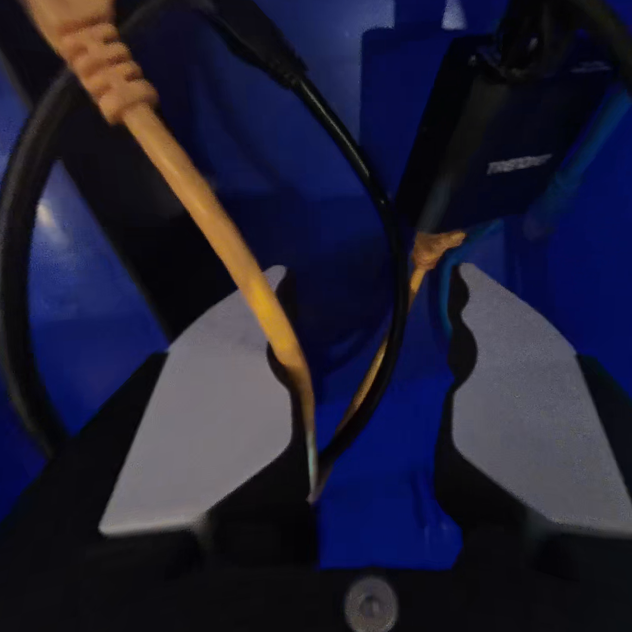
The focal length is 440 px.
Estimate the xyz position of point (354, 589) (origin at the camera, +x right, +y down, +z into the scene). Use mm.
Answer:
(5, 32, 52)

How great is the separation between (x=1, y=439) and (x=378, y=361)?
0.175 metres

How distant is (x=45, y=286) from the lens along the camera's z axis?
0.192m

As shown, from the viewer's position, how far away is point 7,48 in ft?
0.284

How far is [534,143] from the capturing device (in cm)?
11.0

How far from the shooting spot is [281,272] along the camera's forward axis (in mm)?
120

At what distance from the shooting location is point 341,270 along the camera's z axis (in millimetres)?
188

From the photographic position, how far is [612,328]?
0.148 meters

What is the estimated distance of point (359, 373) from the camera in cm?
21.6

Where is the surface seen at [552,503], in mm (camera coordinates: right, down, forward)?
(35, 27, 60)

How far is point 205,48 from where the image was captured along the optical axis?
14.7 centimetres

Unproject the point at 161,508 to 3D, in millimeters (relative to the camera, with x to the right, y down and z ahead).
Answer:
(-21, 27, 67)

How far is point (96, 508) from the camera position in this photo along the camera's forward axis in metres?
0.069
